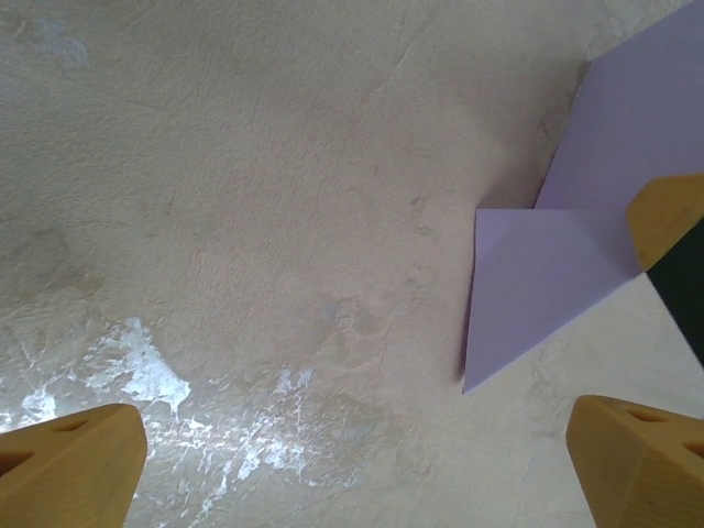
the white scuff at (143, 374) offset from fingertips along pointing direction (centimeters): 3.9
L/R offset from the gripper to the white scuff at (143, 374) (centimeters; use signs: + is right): -6.8
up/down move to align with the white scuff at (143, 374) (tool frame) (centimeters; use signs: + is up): -2.2
